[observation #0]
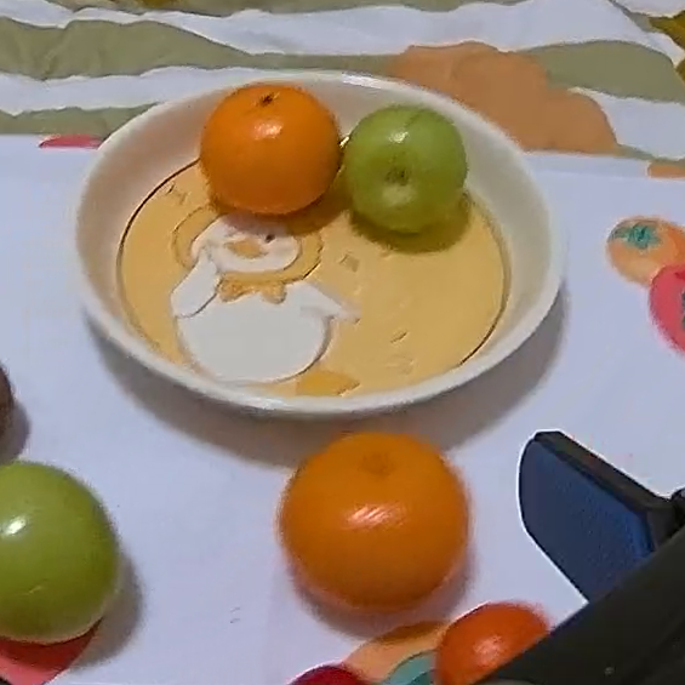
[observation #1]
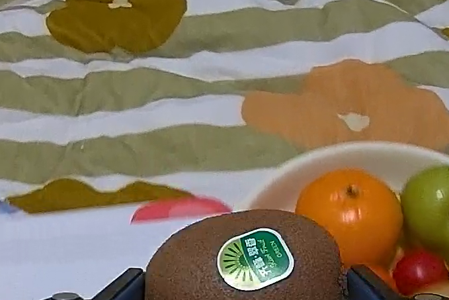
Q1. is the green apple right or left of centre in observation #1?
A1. right

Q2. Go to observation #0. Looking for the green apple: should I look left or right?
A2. left

